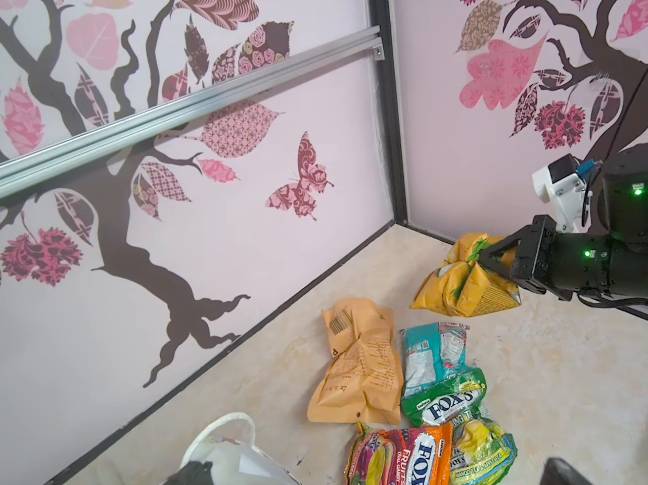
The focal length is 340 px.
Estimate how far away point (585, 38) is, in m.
0.515
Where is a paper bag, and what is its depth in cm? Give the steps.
Position in the image: (357, 394)
Opposite edges: (353, 422), (363, 298)
Span in the image = √((363 - 353)² + (422 - 298)²) = 124 px
Actual span ≈ 21.1 cm
Distance = focal length × actual span / span in the image = 340 × 21.1 / 124 = 57.9 cm
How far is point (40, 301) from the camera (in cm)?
51.0
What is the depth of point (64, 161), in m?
0.445
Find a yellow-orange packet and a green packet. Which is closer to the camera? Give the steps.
Yellow-orange packet: pixel (397, 472), depth ≈ 45.1 cm
Green packet: pixel (454, 396), depth ≈ 50.7 cm
Compare the depths: 45.1 < 50.7
Closer: yellow-orange packet
